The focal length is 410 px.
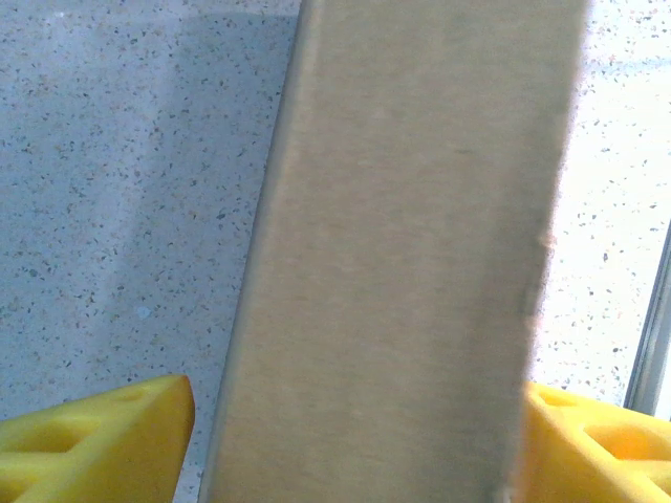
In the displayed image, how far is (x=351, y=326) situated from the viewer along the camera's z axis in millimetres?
86

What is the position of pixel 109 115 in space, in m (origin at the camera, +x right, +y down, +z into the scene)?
(-0.138, -0.083, 0.247)

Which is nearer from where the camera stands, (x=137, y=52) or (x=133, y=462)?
(x=133, y=462)

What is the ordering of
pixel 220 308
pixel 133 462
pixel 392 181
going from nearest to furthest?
pixel 133 462
pixel 392 181
pixel 220 308

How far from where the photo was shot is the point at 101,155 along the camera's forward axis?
246mm

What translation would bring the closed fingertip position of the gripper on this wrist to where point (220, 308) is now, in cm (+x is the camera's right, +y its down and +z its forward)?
(-6.9, 0.0, 14.6)

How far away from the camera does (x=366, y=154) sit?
9.1 centimetres

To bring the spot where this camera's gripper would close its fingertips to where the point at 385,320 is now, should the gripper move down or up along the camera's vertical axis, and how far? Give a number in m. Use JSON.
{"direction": "up", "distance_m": 0.020}

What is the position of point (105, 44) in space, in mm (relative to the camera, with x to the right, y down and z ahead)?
(-143, -128, 250)

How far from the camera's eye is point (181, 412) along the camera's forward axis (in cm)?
8.9

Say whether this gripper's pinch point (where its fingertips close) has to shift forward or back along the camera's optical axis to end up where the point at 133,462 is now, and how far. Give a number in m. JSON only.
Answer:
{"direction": "back", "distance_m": 0.023}

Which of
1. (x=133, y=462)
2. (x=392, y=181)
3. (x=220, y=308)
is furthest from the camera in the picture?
(x=220, y=308)

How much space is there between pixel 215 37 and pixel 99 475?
0.25m

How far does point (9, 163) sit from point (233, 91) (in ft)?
0.47

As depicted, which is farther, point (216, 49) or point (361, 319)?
point (216, 49)

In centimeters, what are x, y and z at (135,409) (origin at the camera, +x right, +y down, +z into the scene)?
(-3.6, 2.9, 7.4)

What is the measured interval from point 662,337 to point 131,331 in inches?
12.15

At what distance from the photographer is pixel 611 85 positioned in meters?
0.24

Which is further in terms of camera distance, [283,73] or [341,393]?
[283,73]

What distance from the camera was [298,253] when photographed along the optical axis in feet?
0.30

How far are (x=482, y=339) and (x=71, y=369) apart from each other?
0.25m

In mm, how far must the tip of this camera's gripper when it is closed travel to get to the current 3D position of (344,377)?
12

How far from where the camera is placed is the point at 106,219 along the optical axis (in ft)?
0.80

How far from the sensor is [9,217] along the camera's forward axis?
244mm

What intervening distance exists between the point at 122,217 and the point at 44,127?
0.247 feet

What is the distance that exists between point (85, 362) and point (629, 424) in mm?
263

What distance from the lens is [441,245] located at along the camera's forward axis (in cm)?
8.7
